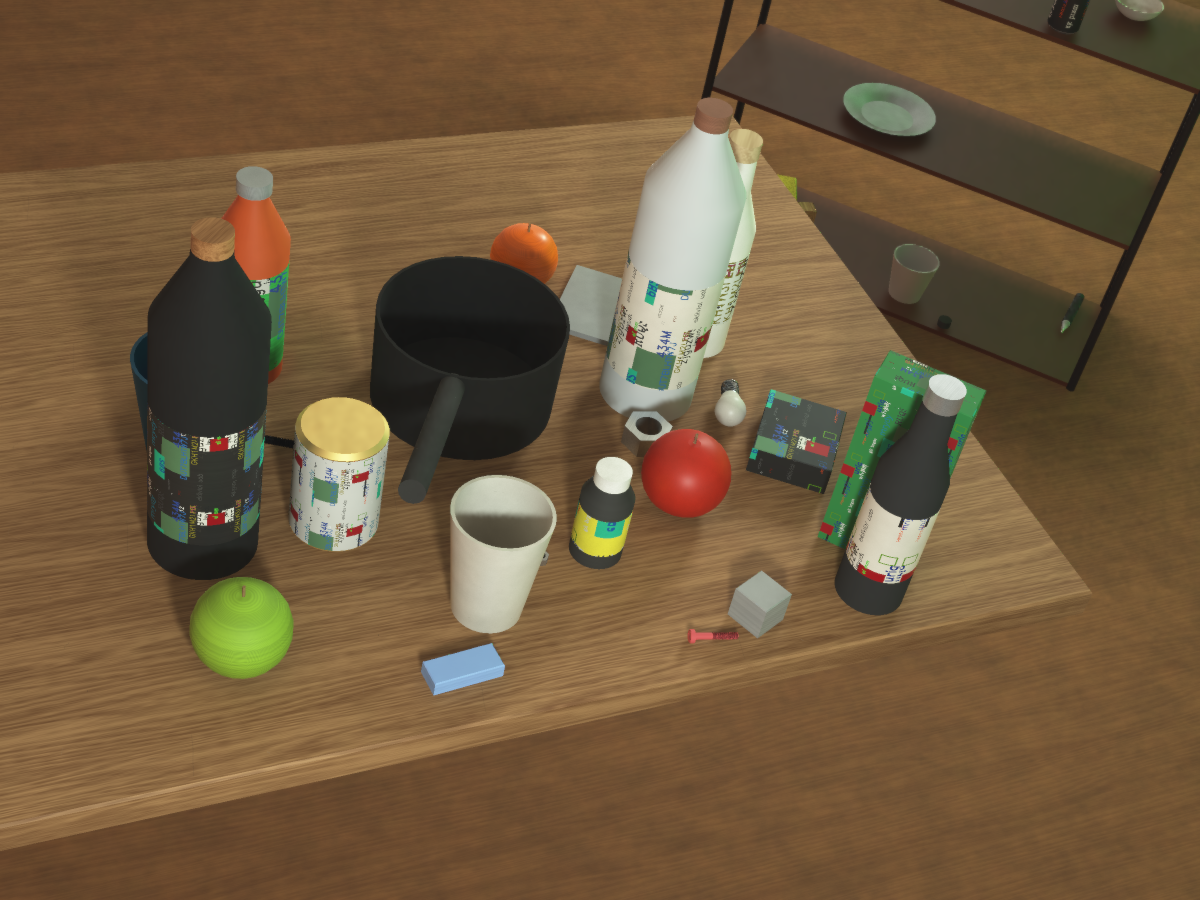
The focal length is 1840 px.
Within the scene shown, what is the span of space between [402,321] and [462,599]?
335mm

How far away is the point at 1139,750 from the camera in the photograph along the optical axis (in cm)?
273.4

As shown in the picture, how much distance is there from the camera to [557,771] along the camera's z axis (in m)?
2.52

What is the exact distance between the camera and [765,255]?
75.15 inches

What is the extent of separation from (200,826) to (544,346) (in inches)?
39.74

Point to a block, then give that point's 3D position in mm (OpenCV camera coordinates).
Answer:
(759, 604), at (129, 125, 1494)

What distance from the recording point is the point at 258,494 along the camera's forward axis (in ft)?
4.73

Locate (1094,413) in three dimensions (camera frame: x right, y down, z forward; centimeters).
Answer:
(88.9, -6.6, 331.1)

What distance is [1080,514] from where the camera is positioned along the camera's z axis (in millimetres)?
3102

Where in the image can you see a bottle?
[603, 515]

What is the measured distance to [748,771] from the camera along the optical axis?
8.468 ft

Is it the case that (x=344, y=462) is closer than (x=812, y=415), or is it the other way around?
(x=344, y=462)

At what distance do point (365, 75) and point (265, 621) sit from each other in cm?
253.7

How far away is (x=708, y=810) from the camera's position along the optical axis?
252.0 centimetres

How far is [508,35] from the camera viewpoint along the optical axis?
154.67 inches

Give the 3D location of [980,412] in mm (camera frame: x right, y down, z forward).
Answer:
(673, -66, 3258)

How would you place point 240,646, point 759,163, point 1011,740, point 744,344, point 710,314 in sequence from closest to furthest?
point 240,646 → point 710,314 → point 744,344 → point 759,163 → point 1011,740

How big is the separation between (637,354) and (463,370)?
0.548 ft
